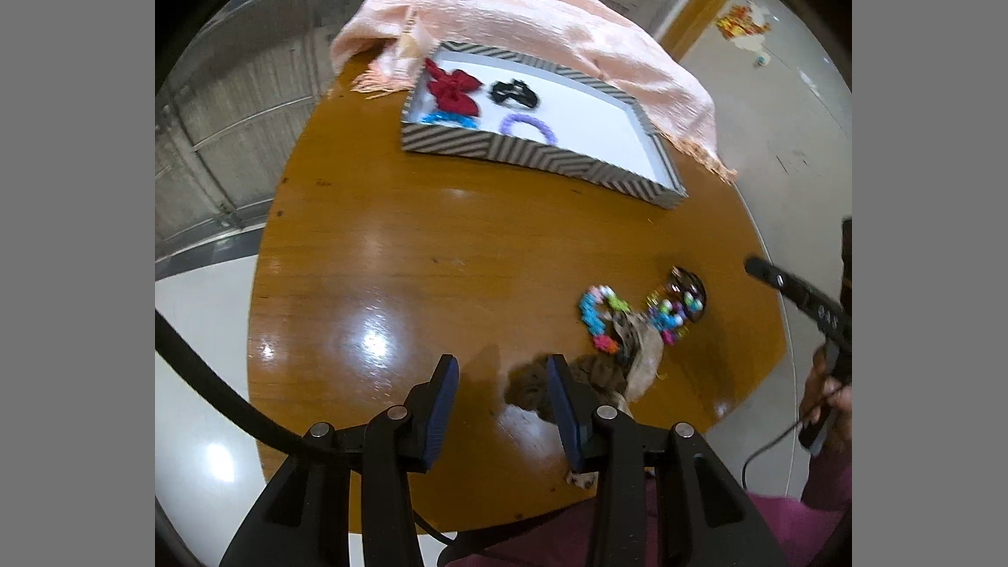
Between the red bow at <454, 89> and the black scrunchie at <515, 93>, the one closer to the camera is the red bow.
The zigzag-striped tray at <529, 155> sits 224 millimetres from the camera.
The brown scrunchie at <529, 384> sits 166 millimetres from the camera.
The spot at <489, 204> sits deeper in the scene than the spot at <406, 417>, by 147 millimetres.
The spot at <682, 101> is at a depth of 328 millimetres.
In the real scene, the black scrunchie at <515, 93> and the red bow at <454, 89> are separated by 94 millimetres, point to point.
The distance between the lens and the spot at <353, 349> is 157 millimetres.
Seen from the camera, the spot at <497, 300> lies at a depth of 195 millimetres.
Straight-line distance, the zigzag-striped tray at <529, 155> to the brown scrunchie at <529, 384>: 196 millimetres.
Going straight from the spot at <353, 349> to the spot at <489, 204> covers 157 millimetres.
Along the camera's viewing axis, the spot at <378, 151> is 210 millimetres out.
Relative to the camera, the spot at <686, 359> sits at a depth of 229 millimetres.
